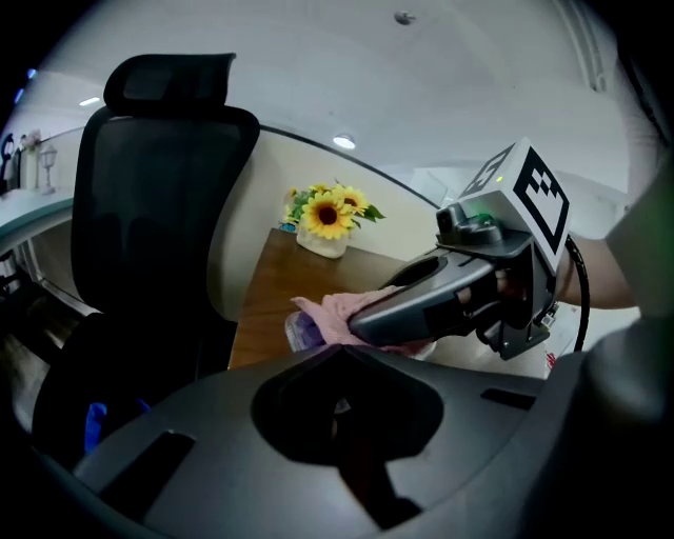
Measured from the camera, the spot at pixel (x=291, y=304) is 0.190 m away.
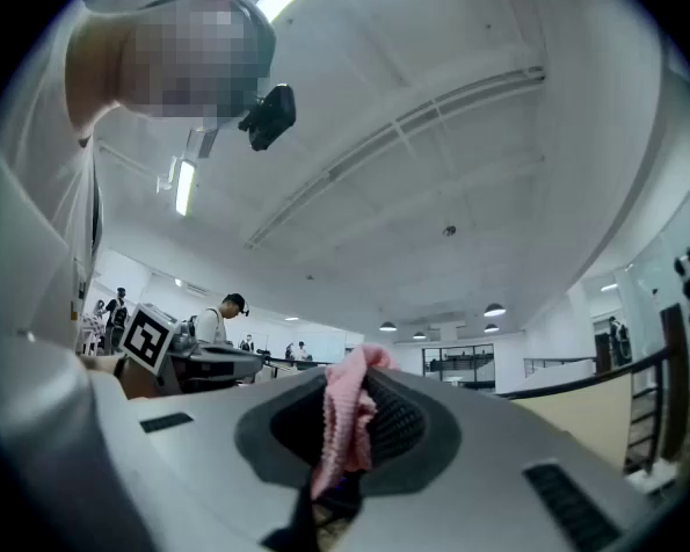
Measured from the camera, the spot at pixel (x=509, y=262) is 3.156 m away.
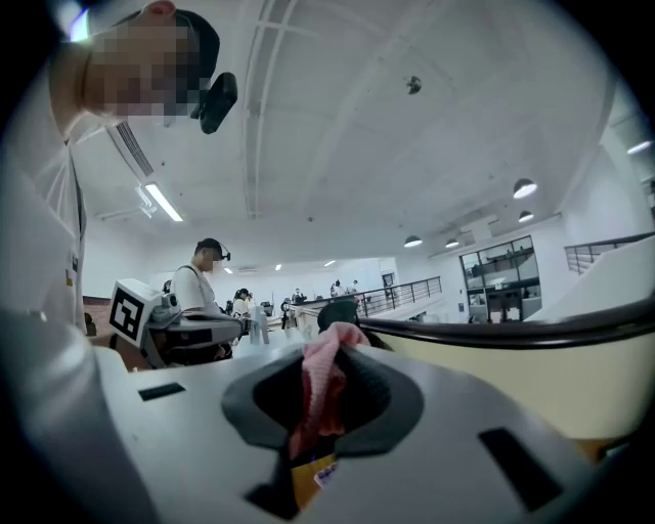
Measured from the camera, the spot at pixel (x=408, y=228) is 4.973 m away.
